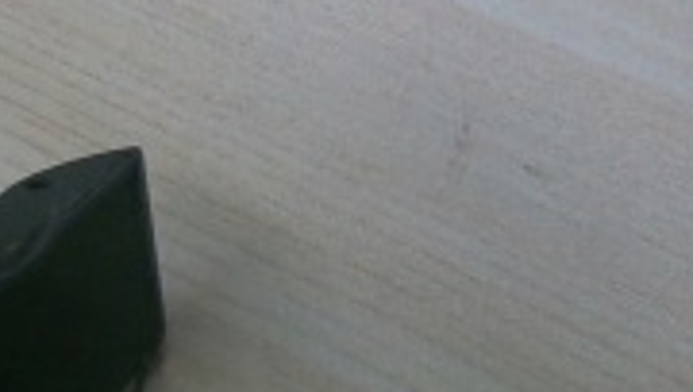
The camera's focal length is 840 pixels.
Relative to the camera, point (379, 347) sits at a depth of five inches.
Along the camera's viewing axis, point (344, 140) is five inches out.
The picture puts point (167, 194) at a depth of five inches.
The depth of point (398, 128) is five inches.
